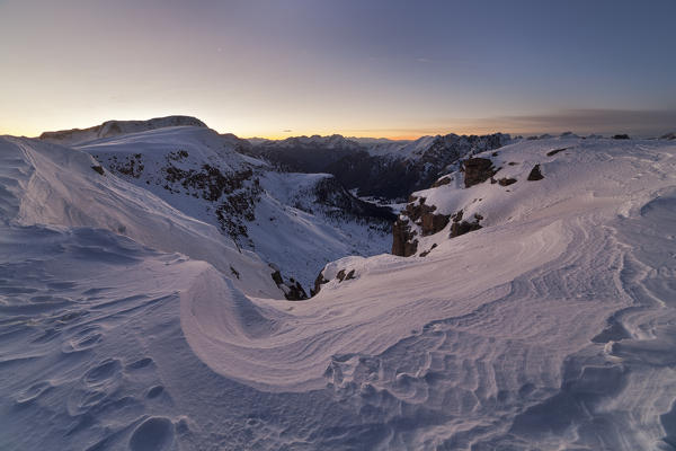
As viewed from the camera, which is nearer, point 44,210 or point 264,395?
point 264,395

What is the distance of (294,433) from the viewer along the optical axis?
261 centimetres

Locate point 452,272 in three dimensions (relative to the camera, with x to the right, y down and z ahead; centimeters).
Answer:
(340, 139, 788)

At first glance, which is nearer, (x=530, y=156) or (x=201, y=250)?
(x=201, y=250)

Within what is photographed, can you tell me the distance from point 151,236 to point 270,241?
88.2 ft

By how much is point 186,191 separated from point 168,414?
40.7m

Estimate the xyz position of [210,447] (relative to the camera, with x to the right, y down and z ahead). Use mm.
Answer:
(-1166, 2018, 2416)

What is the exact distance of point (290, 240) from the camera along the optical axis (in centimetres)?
4388

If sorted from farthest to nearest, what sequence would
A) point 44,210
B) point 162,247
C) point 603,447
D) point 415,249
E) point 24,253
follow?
point 415,249 > point 162,247 > point 44,210 > point 24,253 > point 603,447

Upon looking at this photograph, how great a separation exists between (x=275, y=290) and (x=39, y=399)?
16899 millimetres

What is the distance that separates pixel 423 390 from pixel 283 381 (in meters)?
1.69

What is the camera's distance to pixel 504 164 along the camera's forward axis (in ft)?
101

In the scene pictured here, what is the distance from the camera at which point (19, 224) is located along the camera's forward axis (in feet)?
21.9

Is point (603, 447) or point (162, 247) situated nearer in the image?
point (603, 447)

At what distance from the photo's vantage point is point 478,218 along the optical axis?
24.7 m

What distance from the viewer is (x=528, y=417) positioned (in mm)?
2564

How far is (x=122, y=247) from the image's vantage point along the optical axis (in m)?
7.58

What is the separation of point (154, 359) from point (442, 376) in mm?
3650

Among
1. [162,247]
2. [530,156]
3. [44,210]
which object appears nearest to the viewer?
[44,210]

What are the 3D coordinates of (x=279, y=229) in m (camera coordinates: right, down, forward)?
(-10.29, 0.70, 47.00)

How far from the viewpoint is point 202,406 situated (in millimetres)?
2812

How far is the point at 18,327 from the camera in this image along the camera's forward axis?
12.9ft

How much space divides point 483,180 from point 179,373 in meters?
35.3
